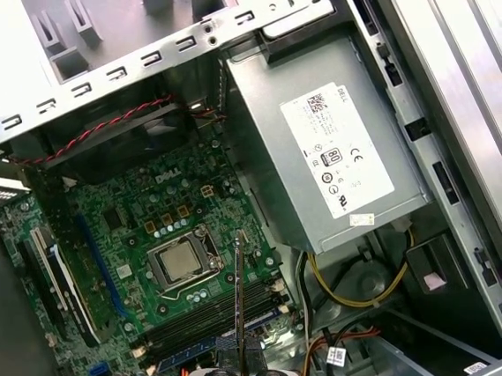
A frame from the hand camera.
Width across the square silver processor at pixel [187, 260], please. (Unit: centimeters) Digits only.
6.8
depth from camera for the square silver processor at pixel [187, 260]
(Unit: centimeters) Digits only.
35.0
